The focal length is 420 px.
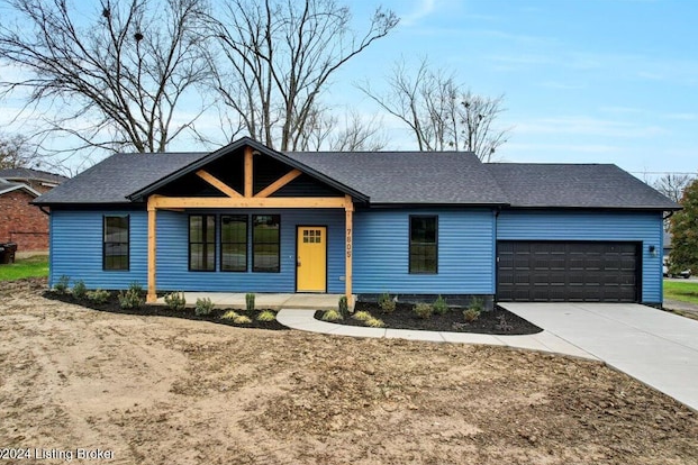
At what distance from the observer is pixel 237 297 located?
10898mm

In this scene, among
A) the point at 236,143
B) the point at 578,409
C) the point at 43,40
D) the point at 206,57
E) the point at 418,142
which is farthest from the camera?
the point at 418,142

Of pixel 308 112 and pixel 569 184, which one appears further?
pixel 308 112

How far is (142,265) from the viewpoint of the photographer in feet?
39.4

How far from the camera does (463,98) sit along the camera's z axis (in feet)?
99.7

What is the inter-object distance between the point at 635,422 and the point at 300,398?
3.45 m

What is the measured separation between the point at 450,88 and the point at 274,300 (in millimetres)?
24272

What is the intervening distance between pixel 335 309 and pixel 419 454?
643 centimetres

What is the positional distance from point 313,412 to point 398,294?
730cm

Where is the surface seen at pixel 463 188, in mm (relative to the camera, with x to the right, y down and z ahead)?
(3276, -1268, 11881)

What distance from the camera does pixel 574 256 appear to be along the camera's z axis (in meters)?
12.2

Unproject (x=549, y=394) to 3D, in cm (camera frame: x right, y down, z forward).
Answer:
(235, 191, 487)

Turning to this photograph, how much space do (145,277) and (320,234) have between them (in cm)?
525

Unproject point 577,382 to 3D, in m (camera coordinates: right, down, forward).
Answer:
(2.93, 1.93, 5.33)

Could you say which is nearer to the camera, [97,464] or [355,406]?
[97,464]

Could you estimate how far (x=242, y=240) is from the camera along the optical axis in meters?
11.9

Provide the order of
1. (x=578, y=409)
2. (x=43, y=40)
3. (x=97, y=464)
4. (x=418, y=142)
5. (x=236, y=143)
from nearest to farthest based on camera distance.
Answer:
(x=97, y=464) → (x=578, y=409) → (x=236, y=143) → (x=43, y=40) → (x=418, y=142)

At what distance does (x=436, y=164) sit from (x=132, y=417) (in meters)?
11.6

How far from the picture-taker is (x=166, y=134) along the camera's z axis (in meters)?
24.4

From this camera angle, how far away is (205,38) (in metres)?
24.3

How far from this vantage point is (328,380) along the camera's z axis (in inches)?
206

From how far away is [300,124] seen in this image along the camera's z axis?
85.8 feet

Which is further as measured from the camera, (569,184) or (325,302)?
(569,184)
